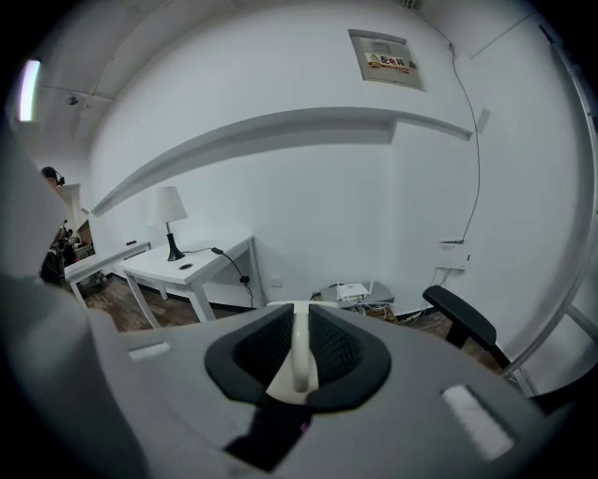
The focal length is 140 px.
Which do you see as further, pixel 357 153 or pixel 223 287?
pixel 223 287

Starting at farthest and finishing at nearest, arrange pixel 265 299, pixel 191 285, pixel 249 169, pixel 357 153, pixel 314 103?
pixel 265 299 → pixel 249 169 → pixel 357 153 → pixel 314 103 → pixel 191 285

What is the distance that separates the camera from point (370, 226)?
84.3 cm

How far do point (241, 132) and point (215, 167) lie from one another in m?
0.302

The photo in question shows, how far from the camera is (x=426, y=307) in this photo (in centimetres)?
83.1

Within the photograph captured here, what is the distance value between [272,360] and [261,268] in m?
1.005

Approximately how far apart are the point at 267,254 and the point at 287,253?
15.2 centimetres

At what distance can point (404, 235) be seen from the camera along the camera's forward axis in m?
0.767

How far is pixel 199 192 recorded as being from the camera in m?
0.912

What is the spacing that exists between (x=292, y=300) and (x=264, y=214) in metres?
0.692

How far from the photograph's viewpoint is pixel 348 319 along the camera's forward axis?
2.85 inches

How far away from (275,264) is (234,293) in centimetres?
50.0

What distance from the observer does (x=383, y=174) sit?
2.432ft

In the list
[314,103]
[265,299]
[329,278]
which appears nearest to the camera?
[314,103]

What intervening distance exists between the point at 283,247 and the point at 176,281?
64.6 cm

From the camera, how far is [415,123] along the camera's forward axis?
1.781 ft

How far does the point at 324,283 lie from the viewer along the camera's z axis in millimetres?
997

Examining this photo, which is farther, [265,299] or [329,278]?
[265,299]

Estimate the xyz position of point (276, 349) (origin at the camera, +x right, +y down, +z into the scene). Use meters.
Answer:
(-0.014, 0.068, 0.074)

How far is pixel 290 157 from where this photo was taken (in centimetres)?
77.9

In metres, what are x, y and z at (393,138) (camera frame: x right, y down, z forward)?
(0.568, -0.605, 0.639)

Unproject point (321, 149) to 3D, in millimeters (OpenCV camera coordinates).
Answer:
(132, -531, 745)

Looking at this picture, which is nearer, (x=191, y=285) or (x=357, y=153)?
(x=191, y=285)
